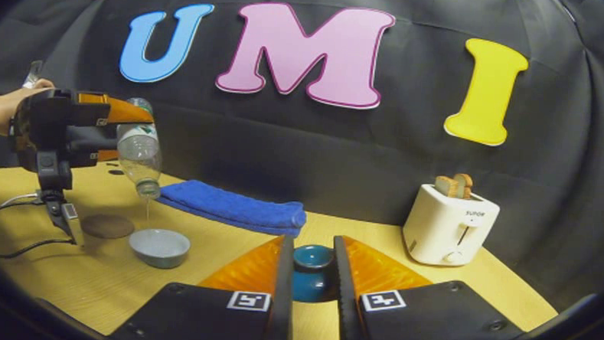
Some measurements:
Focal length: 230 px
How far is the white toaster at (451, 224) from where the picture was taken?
30.1 cm

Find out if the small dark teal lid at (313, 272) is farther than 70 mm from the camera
yes

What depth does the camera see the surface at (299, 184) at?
53.7 cm

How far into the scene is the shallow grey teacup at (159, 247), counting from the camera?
26.1 cm

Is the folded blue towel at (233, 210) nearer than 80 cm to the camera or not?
yes

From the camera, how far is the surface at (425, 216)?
37.0 cm

